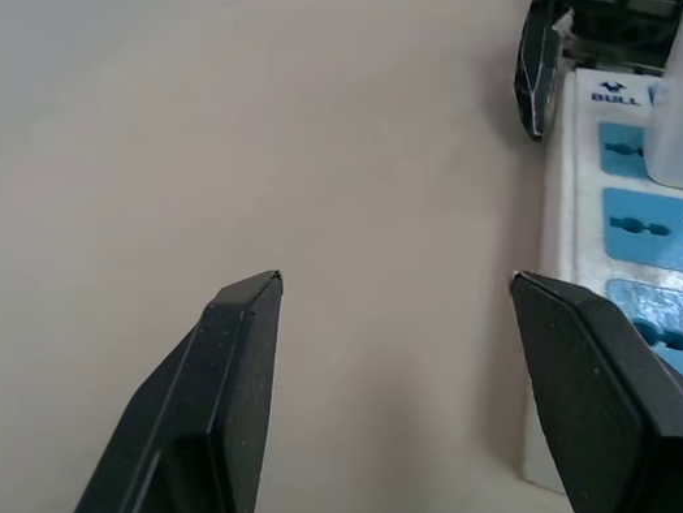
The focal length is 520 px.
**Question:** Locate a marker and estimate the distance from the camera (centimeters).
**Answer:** No marker in view.

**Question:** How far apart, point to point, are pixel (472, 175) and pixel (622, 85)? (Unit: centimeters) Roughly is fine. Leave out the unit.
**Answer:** 7

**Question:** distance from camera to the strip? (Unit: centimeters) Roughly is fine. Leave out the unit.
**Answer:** 16

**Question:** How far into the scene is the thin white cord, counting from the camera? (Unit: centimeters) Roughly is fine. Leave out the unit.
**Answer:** Thin white cord not found.

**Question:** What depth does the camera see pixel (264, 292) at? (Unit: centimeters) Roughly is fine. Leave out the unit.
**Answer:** 9

